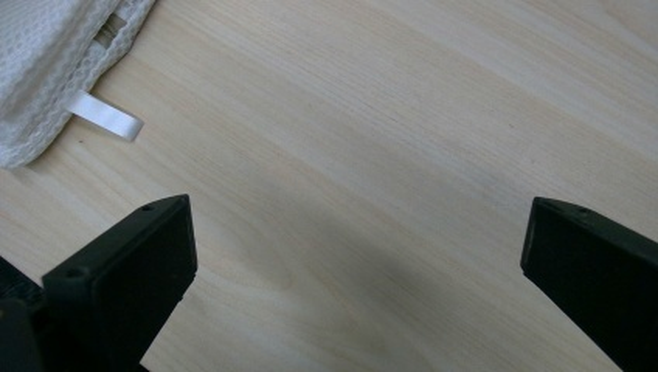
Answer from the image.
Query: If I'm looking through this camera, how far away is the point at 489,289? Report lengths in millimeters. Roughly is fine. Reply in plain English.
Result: The point at 489,289 sits about 138 millimetres away.
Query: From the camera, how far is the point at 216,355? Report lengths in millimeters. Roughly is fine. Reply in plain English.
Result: Approximately 139 millimetres.
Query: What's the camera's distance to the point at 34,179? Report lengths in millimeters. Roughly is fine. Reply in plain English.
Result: The depth is 155 millimetres.
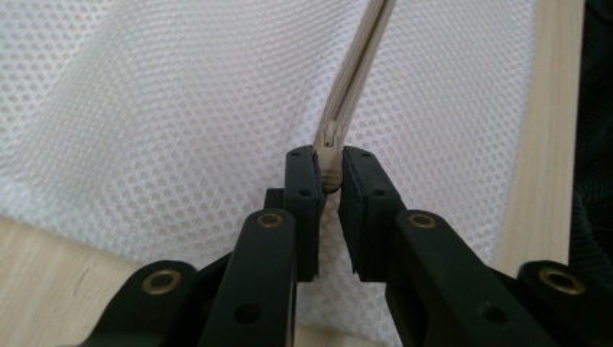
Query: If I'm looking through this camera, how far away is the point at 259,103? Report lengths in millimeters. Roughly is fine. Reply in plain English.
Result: The point at 259,103 sits about 136 millimetres away.
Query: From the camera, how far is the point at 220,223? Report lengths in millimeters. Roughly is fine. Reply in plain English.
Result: Approximately 120 millimetres.
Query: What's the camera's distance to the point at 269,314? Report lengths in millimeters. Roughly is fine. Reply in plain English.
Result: The depth is 49 millimetres.
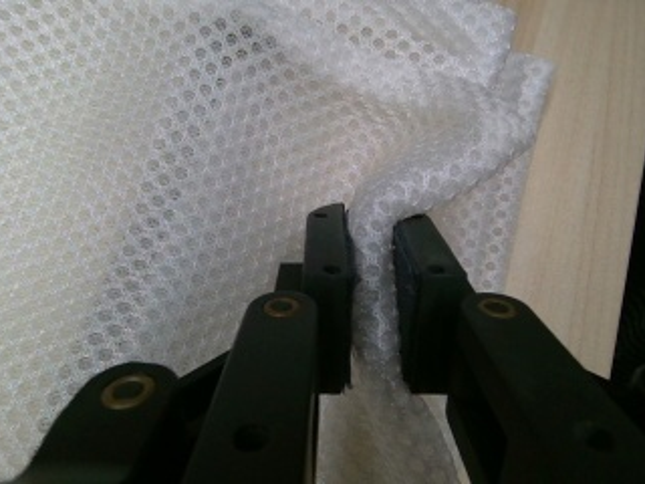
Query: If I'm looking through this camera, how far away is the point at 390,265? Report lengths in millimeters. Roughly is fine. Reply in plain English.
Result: The point at 390,265 sits about 93 millimetres away.
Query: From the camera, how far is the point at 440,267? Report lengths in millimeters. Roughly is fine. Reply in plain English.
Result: Approximately 78 millimetres.
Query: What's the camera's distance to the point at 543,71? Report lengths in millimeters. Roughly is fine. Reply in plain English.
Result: The depth is 130 millimetres.
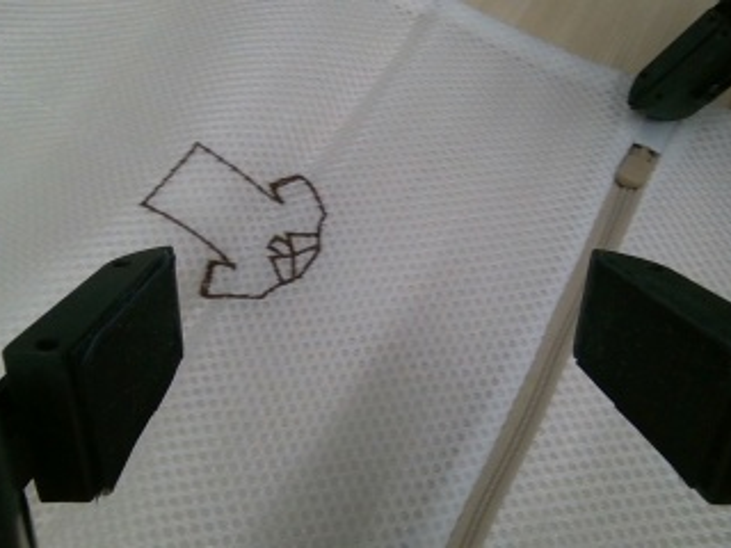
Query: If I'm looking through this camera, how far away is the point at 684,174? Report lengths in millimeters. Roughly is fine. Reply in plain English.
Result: The point at 684,174 sits about 214 millimetres away.
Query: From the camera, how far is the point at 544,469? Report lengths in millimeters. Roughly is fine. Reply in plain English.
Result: Approximately 165 millimetres.
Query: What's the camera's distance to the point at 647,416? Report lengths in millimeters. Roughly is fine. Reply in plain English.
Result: The depth is 85 millimetres.
